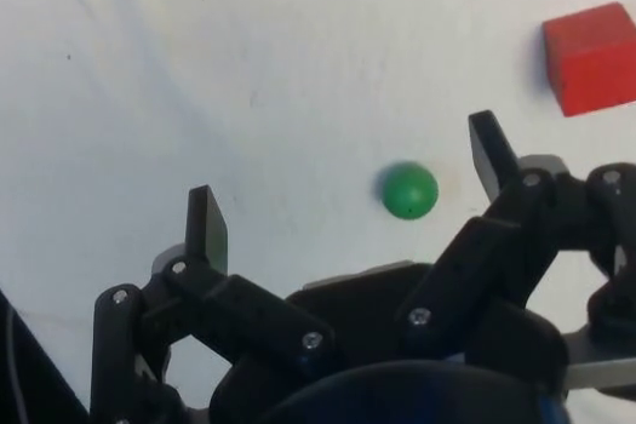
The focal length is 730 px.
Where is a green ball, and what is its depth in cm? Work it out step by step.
Pixel: (410, 190)
Edges: (386, 209), (427, 169)
Apparent size = √((427 - 386)² + (209 - 169)²) = 57 px
Actual size ≈ 4.3 cm
Depth = focal length × actual size / apparent size = 730 × 4.3 / 57 = 55.1 cm
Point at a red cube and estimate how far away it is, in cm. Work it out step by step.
Pixel: (592, 56)
Edges: (582, 11), (605, 108)
Apparent size = √((605 - 582)² + (108 - 11)²) = 100 px
Actual size ≈ 6.6 cm
Depth = focal length × actual size / apparent size = 730 × 6.6 / 100 = 48.2 cm
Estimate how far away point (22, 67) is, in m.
0.553
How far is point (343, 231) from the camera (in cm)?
64.4
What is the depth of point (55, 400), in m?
1.266
